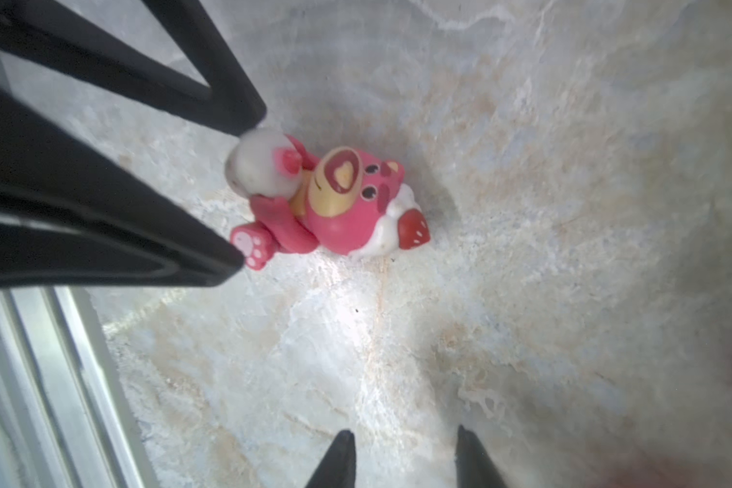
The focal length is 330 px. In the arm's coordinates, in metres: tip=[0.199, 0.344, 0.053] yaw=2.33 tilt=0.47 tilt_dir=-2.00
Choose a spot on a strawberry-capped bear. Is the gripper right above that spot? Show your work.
Strawberry-capped bear: at (341, 203)
Going straight down, the gripper lands at: (421, 390)
Offset right in the picture: about -0.022 m
Offset up in the picture: about 0.067 m
Picture right, in the arm's axes = (cos(yaw), sin(yaw)) = (cos(2.33), sin(2.33)) = (-0.688, 0.725)
Picture up, in the arm's axes = (-sin(yaw), cos(yaw)) = (-0.725, -0.688)
Move = offset right * picture right + offset up * picture up = -0.022 * (-0.688, 0.725) + 0.067 * (-0.725, -0.688) = (-0.033, -0.062) m
Target = tip + move = (0.199, 0.344) + (-0.033, -0.062) = (0.166, 0.282) m
Length of the move = sqrt((-0.033)^2 + (-0.062)^2) = 0.070 m
Lined up (within 0.02 m)? 0.070 >= 0.02, so no
